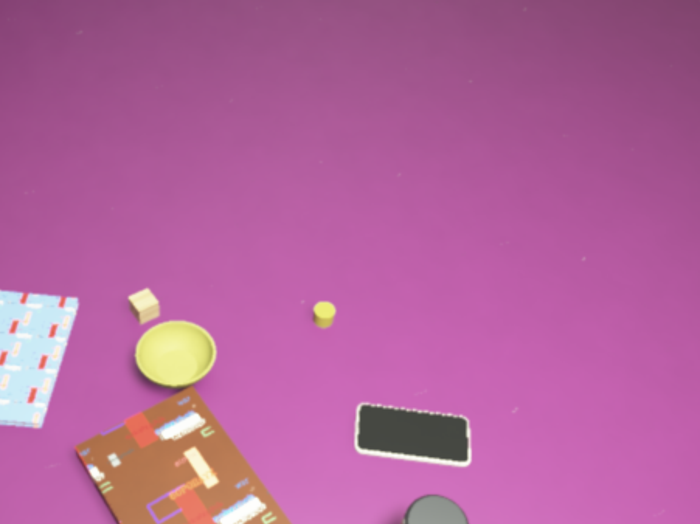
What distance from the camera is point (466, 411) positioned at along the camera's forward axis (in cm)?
111.5

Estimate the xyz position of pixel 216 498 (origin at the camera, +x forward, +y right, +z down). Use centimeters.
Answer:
(95.0, -15.9, 28.2)

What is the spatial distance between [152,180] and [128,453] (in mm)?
518

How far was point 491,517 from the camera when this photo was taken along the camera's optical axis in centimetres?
101.4

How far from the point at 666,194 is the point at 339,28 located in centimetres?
74.1

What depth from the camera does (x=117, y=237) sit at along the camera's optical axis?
123.8 cm

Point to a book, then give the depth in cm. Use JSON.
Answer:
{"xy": [185, 499], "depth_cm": 94.3}

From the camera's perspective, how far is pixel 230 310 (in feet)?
3.85

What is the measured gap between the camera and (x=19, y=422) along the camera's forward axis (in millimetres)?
1004

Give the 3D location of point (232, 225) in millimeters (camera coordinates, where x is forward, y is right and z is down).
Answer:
(1290, -189, -58)

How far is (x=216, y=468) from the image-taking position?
97.5 cm

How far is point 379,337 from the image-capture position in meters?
1.18

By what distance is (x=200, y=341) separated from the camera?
43.55 inches

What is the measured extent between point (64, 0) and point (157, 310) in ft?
2.75
